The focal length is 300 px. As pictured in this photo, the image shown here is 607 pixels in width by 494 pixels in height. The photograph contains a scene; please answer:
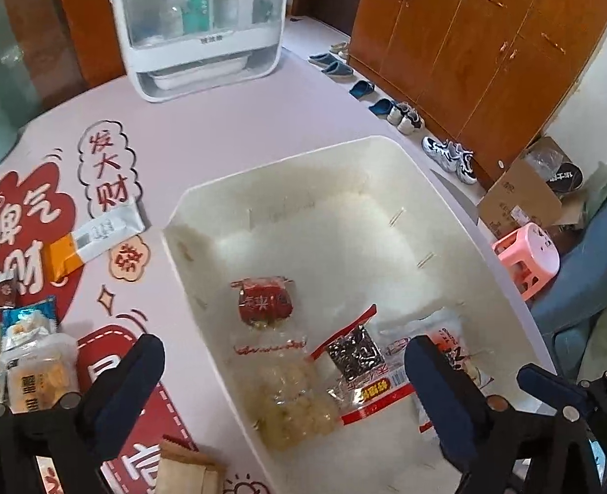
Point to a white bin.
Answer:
(283, 157)

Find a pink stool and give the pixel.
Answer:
[528,260]

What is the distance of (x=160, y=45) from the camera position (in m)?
0.308

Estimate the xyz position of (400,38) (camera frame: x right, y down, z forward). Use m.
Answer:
(0.612, -1.262, 1.444)

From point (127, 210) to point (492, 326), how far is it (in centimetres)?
39.8

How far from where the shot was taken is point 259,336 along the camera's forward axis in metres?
0.248

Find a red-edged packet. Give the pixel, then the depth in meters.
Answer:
(356, 364), 0.241 meters

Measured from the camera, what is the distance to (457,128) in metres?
1.480

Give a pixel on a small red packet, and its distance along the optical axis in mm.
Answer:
(265,302), 249 mm

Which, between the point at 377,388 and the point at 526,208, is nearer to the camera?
the point at 377,388

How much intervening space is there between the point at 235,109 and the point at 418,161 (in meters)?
0.284

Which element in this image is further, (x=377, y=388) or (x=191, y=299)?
(x=377, y=388)

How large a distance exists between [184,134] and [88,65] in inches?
12.34

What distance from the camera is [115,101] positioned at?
0.398m

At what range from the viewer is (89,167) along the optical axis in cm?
32.7

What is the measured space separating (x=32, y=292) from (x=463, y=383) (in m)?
0.390

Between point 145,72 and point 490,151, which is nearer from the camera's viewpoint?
point 145,72

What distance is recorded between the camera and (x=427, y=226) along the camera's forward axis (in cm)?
29.1

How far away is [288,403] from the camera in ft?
0.701

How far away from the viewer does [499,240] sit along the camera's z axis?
4.103 ft

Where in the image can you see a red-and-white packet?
(449,354)

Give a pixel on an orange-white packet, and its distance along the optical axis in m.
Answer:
[96,241], 0.263 m

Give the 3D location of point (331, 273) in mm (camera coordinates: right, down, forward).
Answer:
(29, 27, 305)
